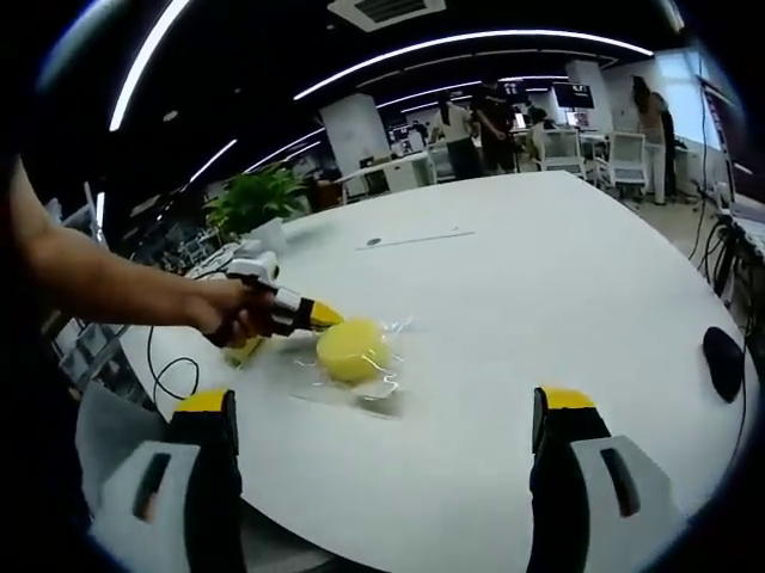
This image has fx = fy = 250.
What's the minimum gripper opening that fits around the round yellow silicone block? [millimeters]
72 mm

What's the camera's distance to the potted plant? [millimeters]
745 mm

Tell me how far it is between the round yellow silicone block at (x=352, y=349) and the potted plant at (x=264, y=196). [millimeters]
705 mm

